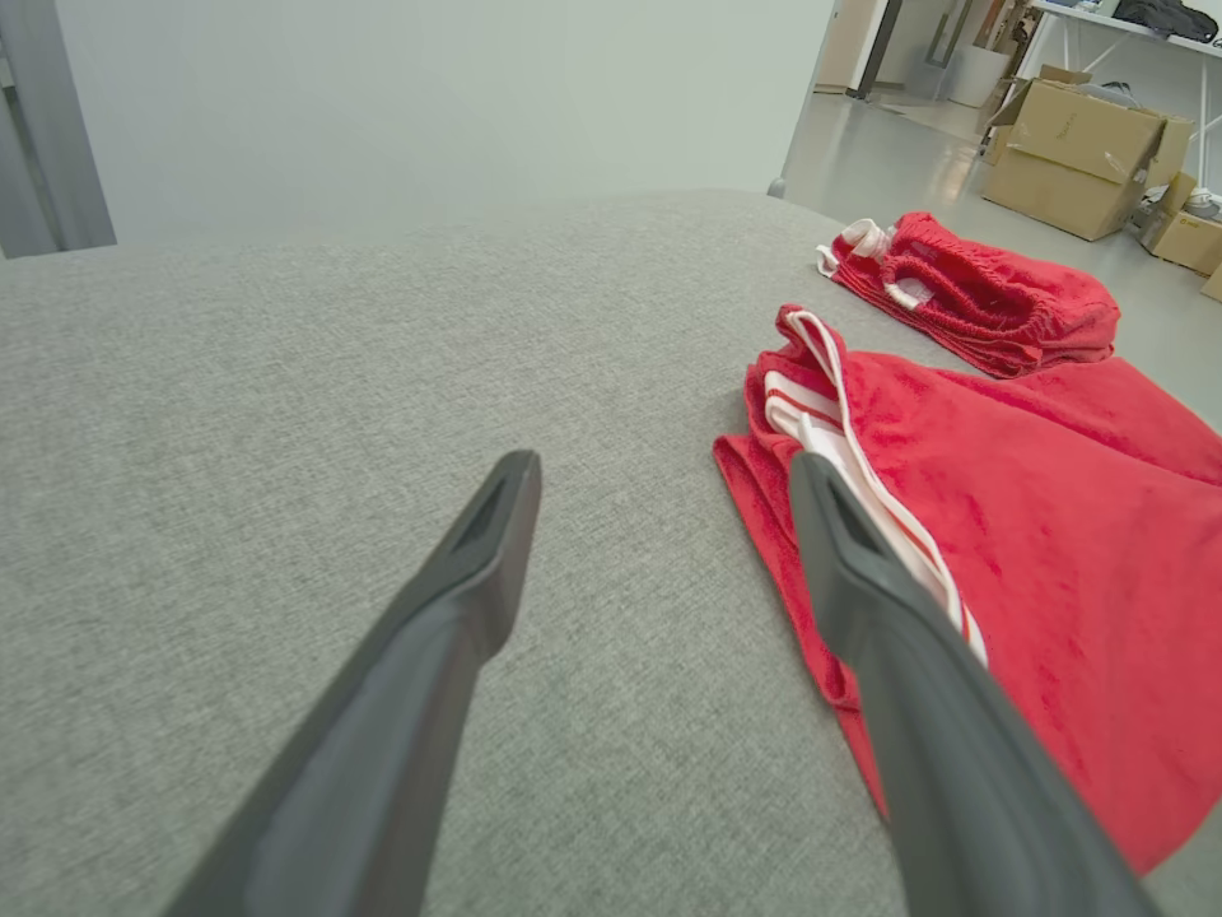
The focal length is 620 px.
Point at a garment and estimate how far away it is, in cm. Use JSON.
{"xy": [1186, 641], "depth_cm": 19.0}
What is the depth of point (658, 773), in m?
0.138
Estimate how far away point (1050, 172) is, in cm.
219.6
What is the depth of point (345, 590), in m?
0.150
